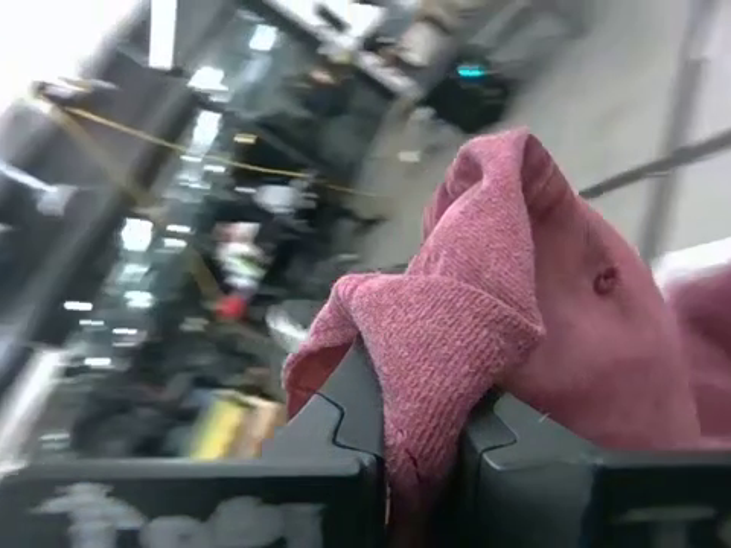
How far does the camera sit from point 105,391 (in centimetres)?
371.2

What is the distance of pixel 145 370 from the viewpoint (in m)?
3.843

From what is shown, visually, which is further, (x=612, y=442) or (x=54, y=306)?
(x=54, y=306)

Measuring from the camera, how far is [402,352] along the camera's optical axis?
0.257 ft

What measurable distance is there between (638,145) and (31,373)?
4065 millimetres

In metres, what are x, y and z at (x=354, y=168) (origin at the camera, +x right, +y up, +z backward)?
(-0.112, 1.020, -4.778)

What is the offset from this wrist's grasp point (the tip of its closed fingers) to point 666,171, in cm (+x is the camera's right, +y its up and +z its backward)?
(107.5, 38.8, -167.9)

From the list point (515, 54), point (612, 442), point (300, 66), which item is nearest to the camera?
point (612, 442)

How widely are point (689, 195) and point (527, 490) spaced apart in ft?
6.271

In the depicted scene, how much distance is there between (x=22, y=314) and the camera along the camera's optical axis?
3.551 metres

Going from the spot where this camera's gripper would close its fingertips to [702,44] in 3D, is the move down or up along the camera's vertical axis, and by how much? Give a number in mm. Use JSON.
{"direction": "up", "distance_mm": 933}

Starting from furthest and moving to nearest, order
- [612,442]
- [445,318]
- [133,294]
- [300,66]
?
1. [300,66]
2. [133,294]
3. [612,442]
4. [445,318]

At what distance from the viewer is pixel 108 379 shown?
3.738 m

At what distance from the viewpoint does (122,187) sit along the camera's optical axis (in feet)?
12.879

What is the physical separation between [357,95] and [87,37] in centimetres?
219.7

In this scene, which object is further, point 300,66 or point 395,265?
point 300,66

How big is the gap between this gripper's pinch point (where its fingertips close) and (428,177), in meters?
3.942

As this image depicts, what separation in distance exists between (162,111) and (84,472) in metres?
4.614

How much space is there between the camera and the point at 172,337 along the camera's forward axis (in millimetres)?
3971

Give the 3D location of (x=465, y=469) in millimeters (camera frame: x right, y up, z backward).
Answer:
(14, -27, -68)

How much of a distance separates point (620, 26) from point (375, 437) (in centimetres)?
318.0

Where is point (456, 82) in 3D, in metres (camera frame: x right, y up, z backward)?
(0.602, 1.272, -3.294)

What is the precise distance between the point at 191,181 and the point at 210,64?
1036mm

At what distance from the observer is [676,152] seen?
5.837 feet

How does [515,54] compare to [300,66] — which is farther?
[300,66]

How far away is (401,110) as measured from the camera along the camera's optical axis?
493.6 cm

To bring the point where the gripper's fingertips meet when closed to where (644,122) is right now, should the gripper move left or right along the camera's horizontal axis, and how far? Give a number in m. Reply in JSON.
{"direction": "right", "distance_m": 1.140}
